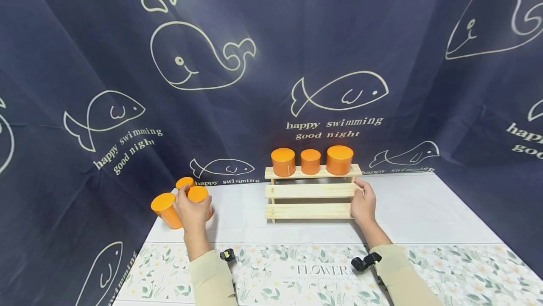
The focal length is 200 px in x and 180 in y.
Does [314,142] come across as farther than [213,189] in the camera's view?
No

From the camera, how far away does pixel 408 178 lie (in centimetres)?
71.3

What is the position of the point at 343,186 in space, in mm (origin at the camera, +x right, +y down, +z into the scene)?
(238, 117, 623)

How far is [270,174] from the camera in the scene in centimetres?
65.2

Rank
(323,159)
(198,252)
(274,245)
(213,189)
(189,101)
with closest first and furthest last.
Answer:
(198,252) < (189,101) < (274,245) < (323,159) < (213,189)

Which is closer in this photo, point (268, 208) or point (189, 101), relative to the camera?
point (189, 101)

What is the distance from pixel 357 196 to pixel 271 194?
25.2 centimetres

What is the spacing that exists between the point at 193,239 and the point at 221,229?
16.7cm

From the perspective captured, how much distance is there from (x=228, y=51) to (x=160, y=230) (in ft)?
2.110

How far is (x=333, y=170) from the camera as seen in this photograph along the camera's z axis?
60.9 cm

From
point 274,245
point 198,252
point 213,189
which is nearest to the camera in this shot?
point 198,252

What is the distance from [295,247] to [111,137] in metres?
0.612

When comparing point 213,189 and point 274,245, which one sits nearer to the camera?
point 274,245

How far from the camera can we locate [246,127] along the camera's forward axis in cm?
57.0

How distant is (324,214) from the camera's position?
0.604m

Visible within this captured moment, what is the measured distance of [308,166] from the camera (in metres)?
0.610

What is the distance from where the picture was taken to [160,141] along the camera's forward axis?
647mm

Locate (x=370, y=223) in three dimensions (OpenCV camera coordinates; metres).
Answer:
(0.261, 0.197, 0.504)

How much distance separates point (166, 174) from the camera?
0.744 meters

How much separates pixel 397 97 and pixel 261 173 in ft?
1.546

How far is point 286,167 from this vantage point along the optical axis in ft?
1.974

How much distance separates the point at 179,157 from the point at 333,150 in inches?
20.20

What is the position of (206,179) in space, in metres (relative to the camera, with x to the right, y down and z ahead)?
(-0.235, 0.113, 0.772)
